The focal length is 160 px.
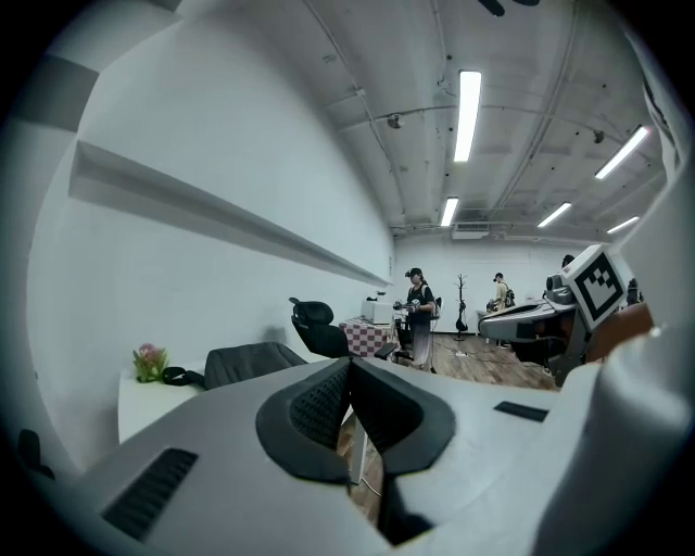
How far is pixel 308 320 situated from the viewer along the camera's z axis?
0.965 meters

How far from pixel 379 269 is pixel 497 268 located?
11.714ft

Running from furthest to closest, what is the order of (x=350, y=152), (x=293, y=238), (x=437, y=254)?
(x=437, y=254) > (x=350, y=152) > (x=293, y=238)

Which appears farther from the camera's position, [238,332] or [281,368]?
[238,332]

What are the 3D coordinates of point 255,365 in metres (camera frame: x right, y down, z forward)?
(-0.312, 0.297, 0.472)

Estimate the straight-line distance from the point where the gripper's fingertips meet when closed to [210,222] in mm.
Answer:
987

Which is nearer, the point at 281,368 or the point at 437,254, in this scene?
the point at 281,368

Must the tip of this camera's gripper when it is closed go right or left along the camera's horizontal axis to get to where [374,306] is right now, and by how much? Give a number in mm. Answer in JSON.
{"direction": "right", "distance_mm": 314}

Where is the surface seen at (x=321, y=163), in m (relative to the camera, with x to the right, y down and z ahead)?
(-0.247, -1.086, 1.359)

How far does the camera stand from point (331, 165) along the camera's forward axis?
152.3cm

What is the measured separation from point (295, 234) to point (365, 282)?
2009 millimetres

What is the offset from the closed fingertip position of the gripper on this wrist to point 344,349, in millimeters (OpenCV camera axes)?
(-27, 349, 768)

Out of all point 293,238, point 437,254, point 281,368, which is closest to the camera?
point 281,368

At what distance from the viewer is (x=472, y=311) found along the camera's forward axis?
3768mm

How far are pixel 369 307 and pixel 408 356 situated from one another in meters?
1.036

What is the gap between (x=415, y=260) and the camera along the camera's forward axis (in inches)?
183.00

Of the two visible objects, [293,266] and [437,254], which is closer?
[293,266]

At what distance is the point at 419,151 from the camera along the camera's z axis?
6.854 feet

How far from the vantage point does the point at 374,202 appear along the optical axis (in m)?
2.969

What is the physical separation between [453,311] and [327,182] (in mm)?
4361

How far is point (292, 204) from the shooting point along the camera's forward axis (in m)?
1.046

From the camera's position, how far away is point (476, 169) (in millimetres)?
2236

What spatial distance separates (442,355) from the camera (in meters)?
2.620

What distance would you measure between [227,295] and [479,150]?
366.5 cm

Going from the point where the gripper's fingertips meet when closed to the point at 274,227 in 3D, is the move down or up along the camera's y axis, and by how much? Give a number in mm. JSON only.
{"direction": "up", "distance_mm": 378}

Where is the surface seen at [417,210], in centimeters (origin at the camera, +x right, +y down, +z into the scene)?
(172.9, -168.9, 373.4)

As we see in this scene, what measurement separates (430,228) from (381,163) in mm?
2769
